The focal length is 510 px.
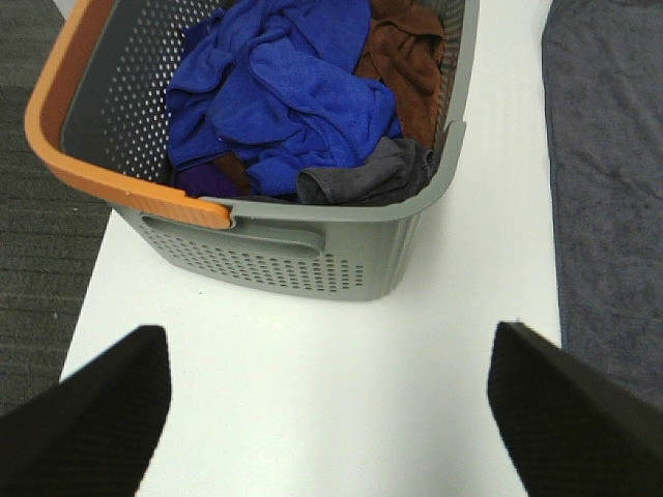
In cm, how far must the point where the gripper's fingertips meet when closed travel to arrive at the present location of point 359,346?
32.3

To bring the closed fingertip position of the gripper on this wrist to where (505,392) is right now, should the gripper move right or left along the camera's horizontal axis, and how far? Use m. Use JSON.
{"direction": "right", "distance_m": 0.039}

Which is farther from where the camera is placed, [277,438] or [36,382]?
[36,382]

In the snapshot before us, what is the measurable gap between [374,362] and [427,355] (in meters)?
0.04

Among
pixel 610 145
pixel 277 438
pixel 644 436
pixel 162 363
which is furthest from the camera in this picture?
pixel 610 145

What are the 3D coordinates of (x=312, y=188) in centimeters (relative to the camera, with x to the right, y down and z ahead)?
(-1.4, -3.0, 41.0)

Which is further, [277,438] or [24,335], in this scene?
[24,335]

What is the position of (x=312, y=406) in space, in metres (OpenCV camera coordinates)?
(-0.014, 0.146, 0.415)

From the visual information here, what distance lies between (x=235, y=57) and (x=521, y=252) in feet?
1.05

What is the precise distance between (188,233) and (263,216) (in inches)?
3.51

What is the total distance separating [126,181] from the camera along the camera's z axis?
28.9 centimetres

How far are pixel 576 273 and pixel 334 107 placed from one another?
10.24 inches

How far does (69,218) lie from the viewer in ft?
4.10

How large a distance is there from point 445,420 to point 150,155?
335 mm

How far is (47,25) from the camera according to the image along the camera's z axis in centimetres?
152.4

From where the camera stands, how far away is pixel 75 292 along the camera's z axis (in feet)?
3.82

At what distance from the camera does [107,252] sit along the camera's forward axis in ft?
1.58

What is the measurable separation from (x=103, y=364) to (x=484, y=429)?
14.67 inches

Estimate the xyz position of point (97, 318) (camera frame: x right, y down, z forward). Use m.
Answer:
(-0.206, 0.082, 0.458)

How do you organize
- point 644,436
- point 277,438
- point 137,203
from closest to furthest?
point 644,436 → point 137,203 → point 277,438

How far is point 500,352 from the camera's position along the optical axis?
0.377 feet

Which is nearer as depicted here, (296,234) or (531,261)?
(296,234)

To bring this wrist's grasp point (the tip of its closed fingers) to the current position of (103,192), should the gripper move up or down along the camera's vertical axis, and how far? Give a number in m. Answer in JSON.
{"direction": "up", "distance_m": 0.052}

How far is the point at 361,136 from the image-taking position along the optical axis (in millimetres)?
444

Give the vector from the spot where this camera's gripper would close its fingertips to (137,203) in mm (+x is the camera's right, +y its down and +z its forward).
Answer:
(-112, -45, 178)

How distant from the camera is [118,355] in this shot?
0.324ft

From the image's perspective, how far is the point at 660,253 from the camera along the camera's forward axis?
461 mm
